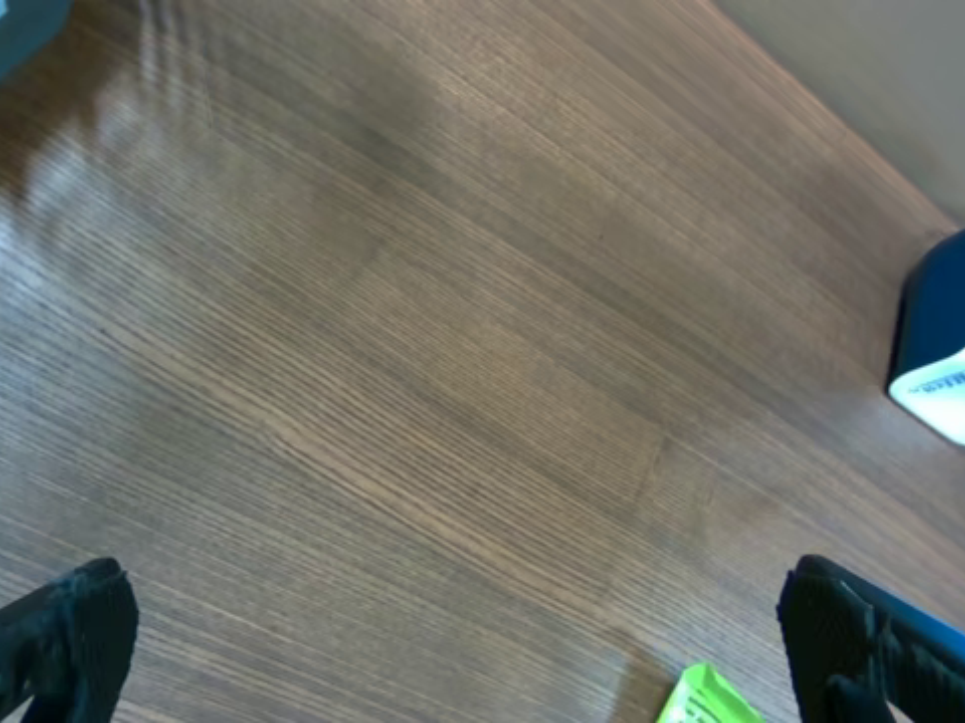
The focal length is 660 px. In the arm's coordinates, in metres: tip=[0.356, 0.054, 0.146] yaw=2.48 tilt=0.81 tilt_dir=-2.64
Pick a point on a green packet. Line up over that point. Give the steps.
Green packet: at (694, 691)
Spot straight below the gripper: (287, 564)
Offset right in the image ≈ 0.168 m
Offset up in the image ≈ -0.051 m
Image right, in the arm's axes = (cos(yaw), sin(yaw)) = (cos(2.48), sin(2.48)) = (-0.789, 0.614)
Image up, in the arm's axes = (-sin(yaw), cos(yaw)) = (-0.614, -0.789)
Move = offset right × image right + offset up × image up = 0.168 × (-0.789, 0.614) + (-0.051) × (-0.614, -0.789) = (-0.101, 0.143) m
New position = tip + move = (0.356, 0.054) + (-0.101, 0.143) = (0.255, 0.197) m
Length of the move = √((-0.101)² + 0.143²) = 0.175 m
Lined up before the move (within 0.02 m)? 0.175 ≥ 0.02, so no
